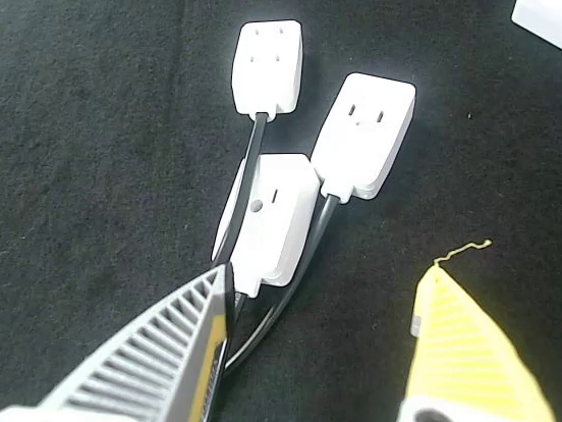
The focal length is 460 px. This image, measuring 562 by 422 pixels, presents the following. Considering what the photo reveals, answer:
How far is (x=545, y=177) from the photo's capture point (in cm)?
18.6

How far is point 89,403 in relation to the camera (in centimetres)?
7.9

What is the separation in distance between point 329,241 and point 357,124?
47 mm

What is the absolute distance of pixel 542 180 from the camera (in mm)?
186

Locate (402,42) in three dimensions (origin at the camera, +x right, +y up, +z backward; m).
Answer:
(0.058, 0.081, -0.224)

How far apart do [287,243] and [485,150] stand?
0.093m

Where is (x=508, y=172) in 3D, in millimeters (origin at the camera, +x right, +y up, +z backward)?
(89, 15, -189)

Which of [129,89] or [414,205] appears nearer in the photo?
[414,205]

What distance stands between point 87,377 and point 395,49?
0.197 m

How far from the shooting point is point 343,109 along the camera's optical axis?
0.189 meters

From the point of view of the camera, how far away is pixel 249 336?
0.563 ft

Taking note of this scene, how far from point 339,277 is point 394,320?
0.079 feet

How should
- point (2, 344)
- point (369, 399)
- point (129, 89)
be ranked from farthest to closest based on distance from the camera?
point (129, 89) > point (2, 344) > point (369, 399)

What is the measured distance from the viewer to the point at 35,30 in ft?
0.853

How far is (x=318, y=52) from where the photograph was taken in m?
0.228

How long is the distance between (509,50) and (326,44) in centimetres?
8.3

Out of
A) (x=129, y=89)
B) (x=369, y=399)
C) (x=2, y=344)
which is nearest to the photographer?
(x=369, y=399)

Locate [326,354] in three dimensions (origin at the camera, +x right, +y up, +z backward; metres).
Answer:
(0.016, -0.050, -0.167)

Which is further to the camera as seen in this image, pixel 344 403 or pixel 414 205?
pixel 414 205

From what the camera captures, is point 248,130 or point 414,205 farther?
point 248,130

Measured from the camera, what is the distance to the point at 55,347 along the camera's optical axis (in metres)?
0.179

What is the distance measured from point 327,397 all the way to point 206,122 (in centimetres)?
12.9

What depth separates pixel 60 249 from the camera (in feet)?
0.646
